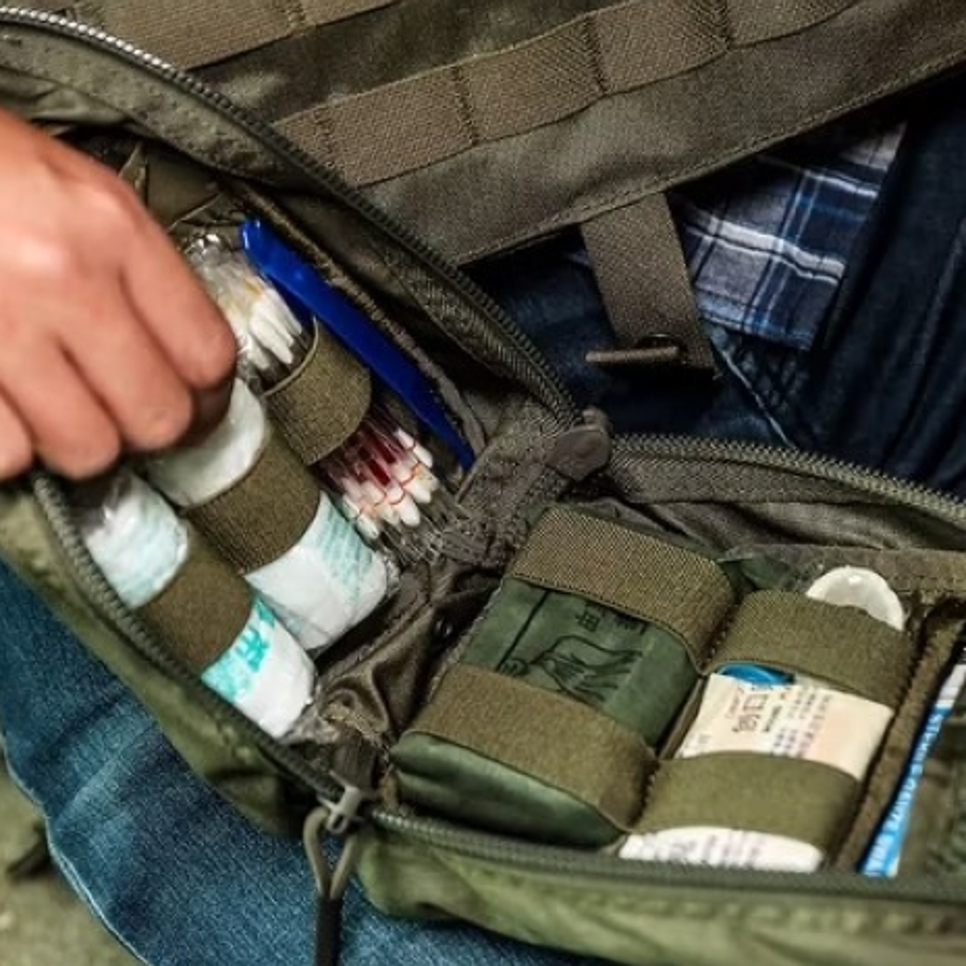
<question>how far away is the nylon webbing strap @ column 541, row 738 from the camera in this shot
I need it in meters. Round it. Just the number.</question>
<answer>0.78</answer>
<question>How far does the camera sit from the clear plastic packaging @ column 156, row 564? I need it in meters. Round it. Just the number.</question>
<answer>0.76</answer>
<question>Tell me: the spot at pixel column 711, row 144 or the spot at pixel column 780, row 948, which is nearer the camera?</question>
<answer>spot at pixel column 780, row 948</answer>
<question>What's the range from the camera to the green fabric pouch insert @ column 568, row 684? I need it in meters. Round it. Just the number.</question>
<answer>0.81</answer>
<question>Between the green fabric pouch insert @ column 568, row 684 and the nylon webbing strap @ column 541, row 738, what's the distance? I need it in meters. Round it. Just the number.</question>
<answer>0.03</answer>
